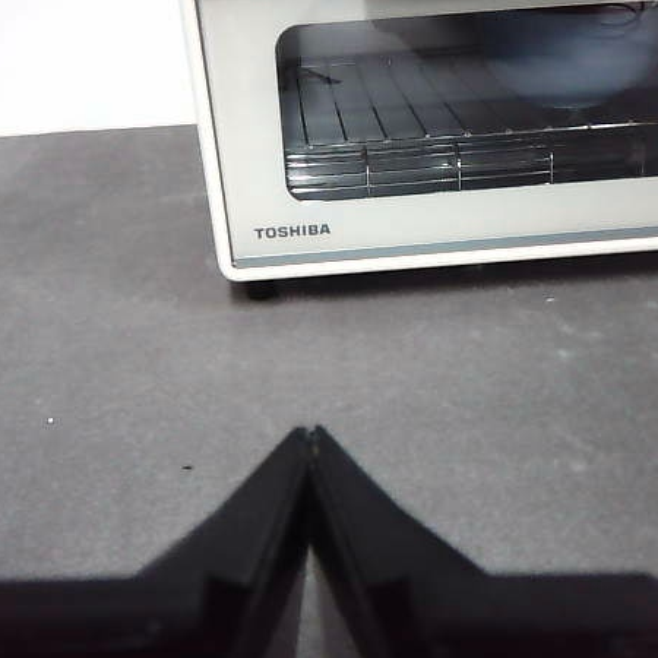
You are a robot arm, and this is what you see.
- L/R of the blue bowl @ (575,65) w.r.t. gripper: Right
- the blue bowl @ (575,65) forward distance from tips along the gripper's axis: 0.23 metres
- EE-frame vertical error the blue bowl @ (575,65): Up 0.07 metres
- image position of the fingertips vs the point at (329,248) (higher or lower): Lower
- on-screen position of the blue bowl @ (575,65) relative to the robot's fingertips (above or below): Above
